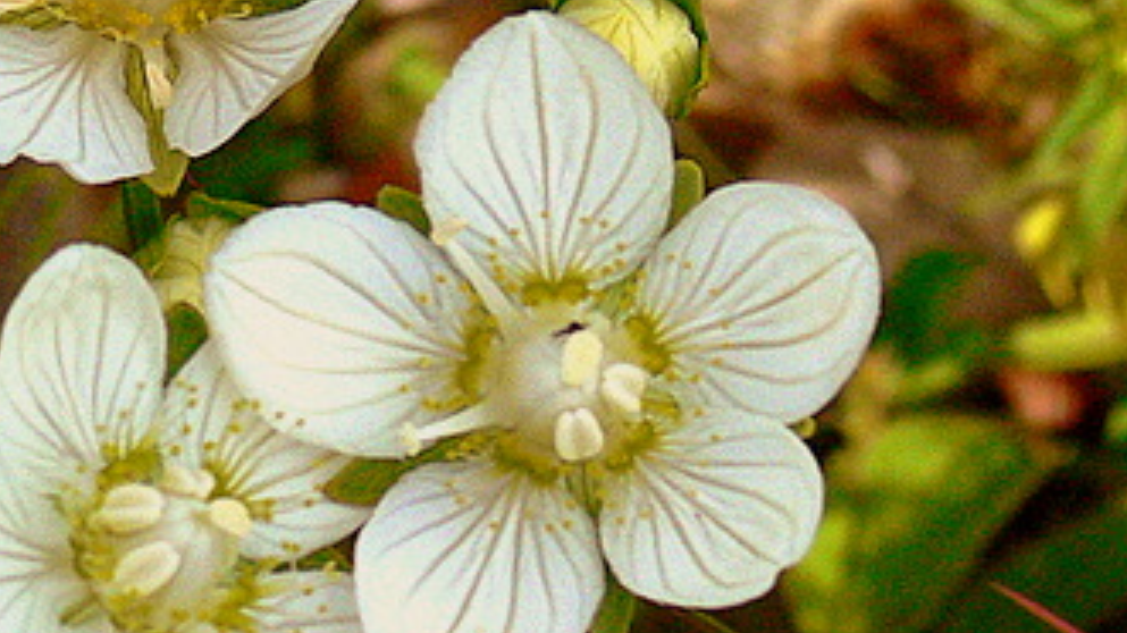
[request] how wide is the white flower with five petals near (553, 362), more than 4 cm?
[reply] no
